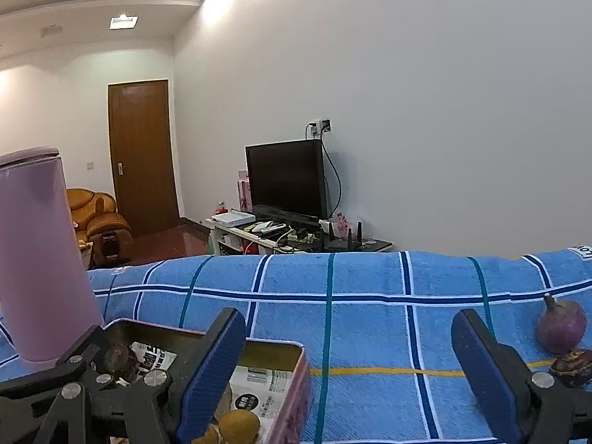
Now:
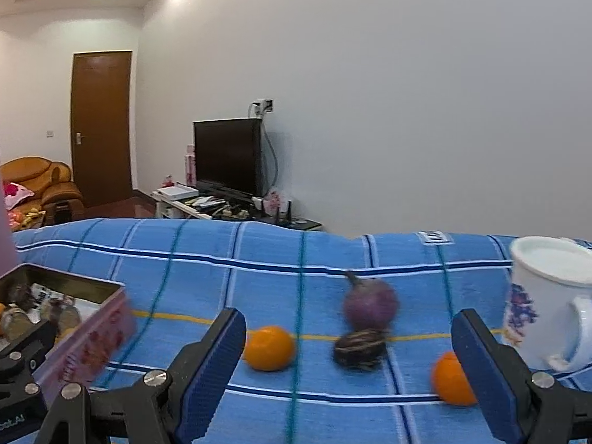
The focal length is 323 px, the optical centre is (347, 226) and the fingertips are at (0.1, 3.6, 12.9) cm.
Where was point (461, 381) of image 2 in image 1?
out of view
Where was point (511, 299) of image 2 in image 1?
out of view
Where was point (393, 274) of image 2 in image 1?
[568, 292]
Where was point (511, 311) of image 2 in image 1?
out of view
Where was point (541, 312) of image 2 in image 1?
out of view
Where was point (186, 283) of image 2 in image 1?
[358, 329]
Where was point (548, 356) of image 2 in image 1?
out of view
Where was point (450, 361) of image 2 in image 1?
out of view
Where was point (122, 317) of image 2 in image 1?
[306, 384]
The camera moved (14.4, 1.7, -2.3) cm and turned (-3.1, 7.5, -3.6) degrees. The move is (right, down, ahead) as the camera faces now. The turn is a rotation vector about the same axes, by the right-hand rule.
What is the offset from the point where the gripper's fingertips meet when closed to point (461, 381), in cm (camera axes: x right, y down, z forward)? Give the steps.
Match in image 1: out of view, so can't triangulate
Estimated depth ≈ 19.8 cm
Right of the camera ≈ 7.9 cm
Down from the camera ≈ 10.9 cm
Offset = (right, down, depth) - fingertips = (7.9, 10.9, 19.8) - (0.1, 3.6, 12.9) = (7.8, 7.3, 6.9) cm
Is that point where the fingertips would close? no
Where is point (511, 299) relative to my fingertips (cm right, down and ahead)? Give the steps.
Match in image 1: out of view, so can't triangulate
Estimated depth ≈ 25.5 cm
Right of the camera ≈ 14.5 cm
Down from the camera ≈ 6.5 cm
Offset = (right, down, depth) - fingertips = (14.5, 6.5, 25.5) - (0.1, 3.6, 12.9) = (14.4, 2.9, 12.6) cm
Is that point where the fingertips would close? no
